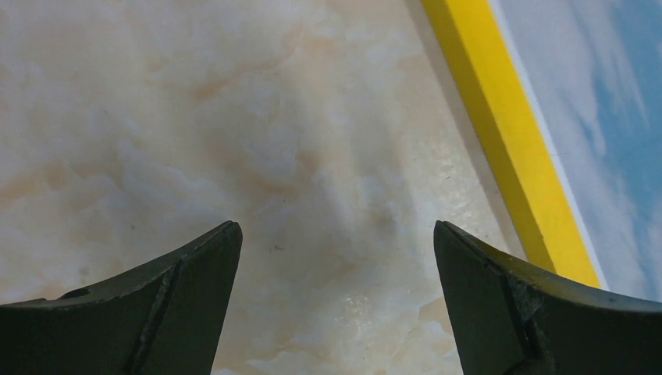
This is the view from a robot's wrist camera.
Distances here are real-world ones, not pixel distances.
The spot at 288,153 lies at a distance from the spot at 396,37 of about 3.2 in.
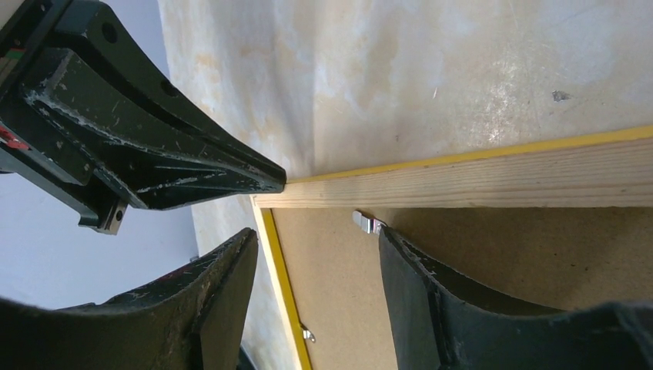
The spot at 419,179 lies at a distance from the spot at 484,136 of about 1.0 in.
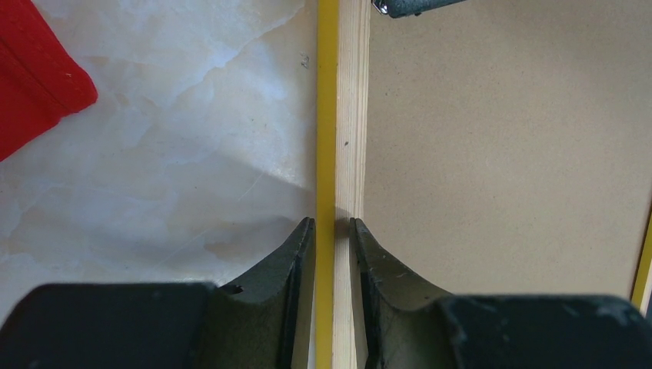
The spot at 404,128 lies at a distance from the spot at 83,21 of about 5.4 in.
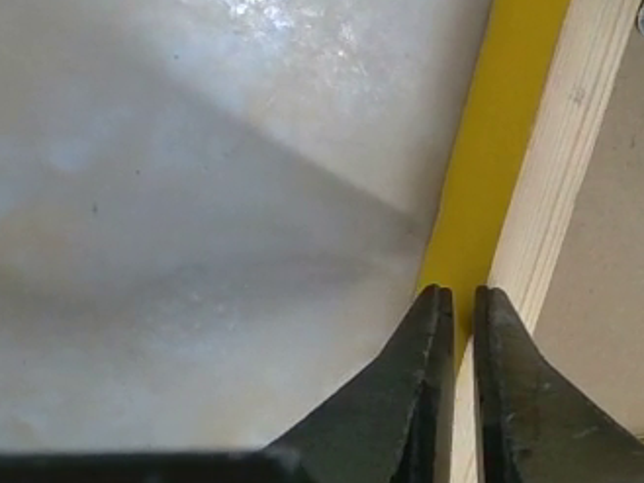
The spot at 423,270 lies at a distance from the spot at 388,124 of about 1.3 in.
